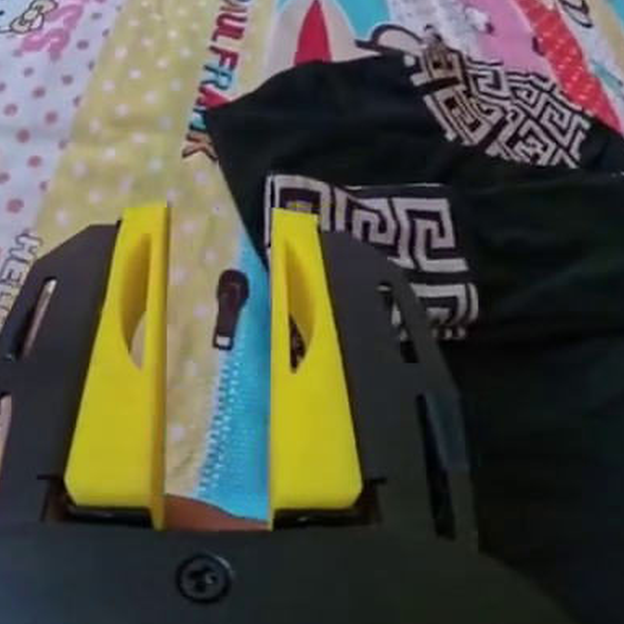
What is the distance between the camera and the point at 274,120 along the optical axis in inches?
10.71

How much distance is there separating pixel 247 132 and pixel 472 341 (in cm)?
19.8

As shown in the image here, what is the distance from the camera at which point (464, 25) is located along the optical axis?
1.450 ft

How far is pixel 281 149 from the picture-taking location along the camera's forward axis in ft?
0.884

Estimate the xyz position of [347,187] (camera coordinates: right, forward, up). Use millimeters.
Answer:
(24, 281, 77)

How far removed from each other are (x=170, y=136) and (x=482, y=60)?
35.3 centimetres

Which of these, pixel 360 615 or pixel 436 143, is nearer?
pixel 360 615

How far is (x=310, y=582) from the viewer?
0.054 m

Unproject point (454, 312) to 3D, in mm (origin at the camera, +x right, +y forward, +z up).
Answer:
(89, 283, -2)

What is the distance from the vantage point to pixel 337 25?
0.345 meters

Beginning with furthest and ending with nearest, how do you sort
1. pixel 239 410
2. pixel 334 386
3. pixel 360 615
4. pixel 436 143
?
pixel 436 143 → pixel 239 410 → pixel 334 386 → pixel 360 615

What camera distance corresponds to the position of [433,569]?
0.057 meters

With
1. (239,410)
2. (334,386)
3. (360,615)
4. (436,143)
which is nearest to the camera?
(360,615)

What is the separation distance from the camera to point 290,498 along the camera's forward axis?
2.70 inches

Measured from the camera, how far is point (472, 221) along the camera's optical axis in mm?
310

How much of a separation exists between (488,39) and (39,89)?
18.52 inches

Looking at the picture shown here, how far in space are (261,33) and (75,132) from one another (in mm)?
169

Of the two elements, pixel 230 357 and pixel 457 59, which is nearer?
pixel 230 357

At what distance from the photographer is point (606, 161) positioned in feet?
1.325

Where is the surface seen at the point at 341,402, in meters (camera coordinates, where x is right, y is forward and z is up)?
(0.005, 0.081, -0.016)

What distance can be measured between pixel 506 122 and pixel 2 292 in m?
0.408

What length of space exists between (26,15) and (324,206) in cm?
26.6

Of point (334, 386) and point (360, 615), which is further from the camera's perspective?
point (334, 386)
